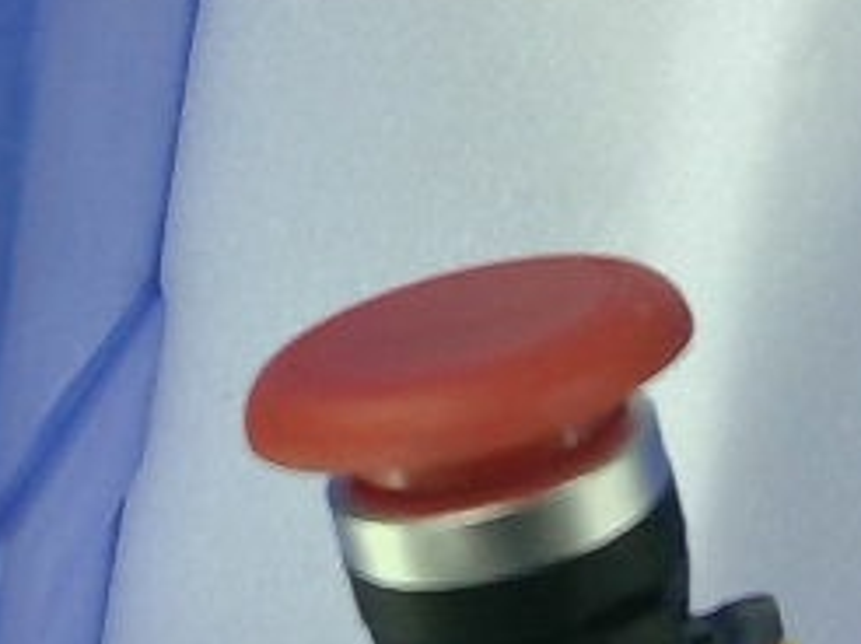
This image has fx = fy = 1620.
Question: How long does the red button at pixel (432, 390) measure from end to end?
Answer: 1.6 inches

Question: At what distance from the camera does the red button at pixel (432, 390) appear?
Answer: 5.2 inches

